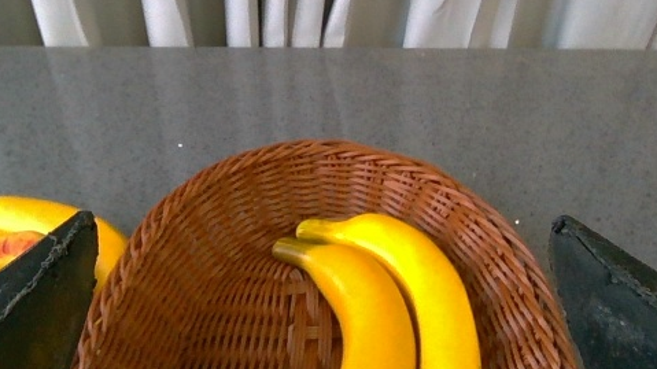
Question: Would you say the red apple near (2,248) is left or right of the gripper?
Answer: left

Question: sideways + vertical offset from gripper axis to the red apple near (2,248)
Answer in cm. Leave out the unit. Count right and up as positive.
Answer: -18.0, -17.4

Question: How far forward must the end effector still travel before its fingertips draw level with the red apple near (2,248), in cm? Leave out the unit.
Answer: 17.0

